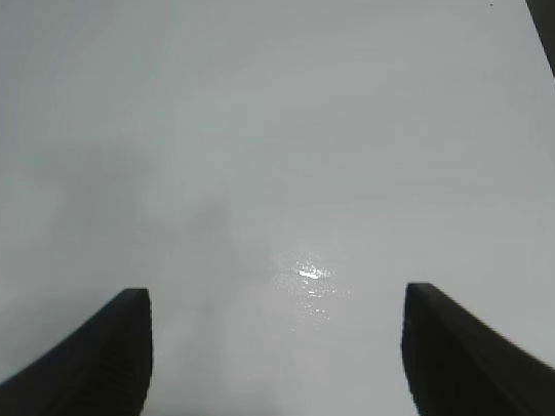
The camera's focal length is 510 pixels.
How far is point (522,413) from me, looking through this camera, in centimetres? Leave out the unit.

7.0

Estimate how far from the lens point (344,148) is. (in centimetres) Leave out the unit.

43.5

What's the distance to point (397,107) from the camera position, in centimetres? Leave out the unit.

46.1

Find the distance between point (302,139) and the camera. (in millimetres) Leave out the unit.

439

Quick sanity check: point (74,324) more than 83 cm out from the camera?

nope

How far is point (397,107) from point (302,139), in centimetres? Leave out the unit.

9.5

